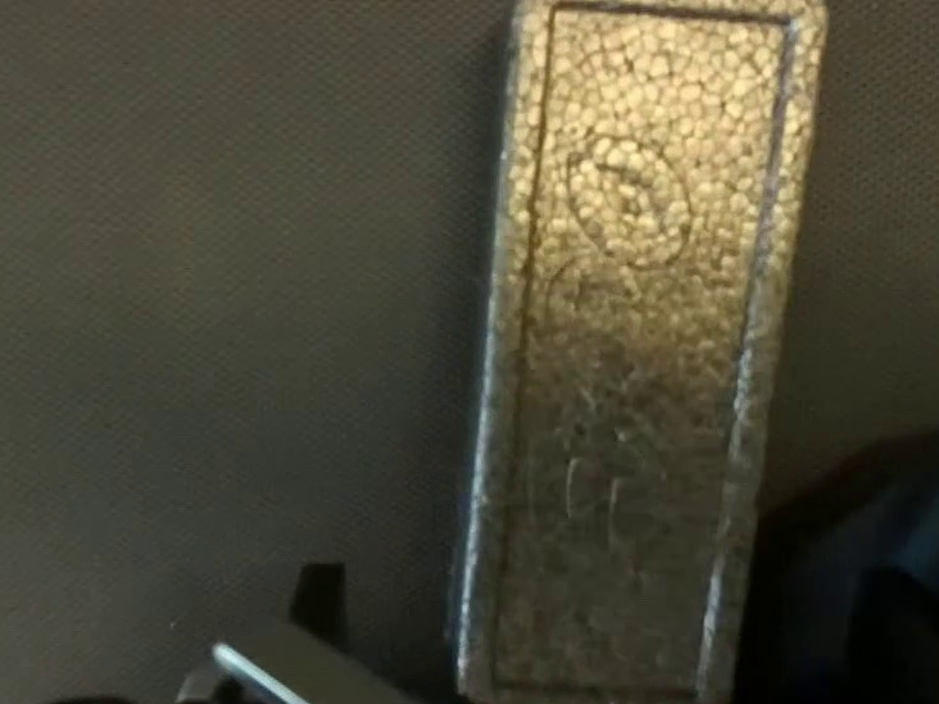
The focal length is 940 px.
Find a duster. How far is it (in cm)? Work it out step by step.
Pixel: (624, 384)
Endpoints: (485, 342), (774, 370)
Apparent size = √((774 - 485)² + (370 - 342)²) = 290 px
Real size ≈ 4.7 cm
Depth = focal length · real size / apparent size = 940 · 4.7 / 290 = 15.2 cm
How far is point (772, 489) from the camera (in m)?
0.18
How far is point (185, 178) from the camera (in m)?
0.17
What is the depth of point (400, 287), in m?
0.17
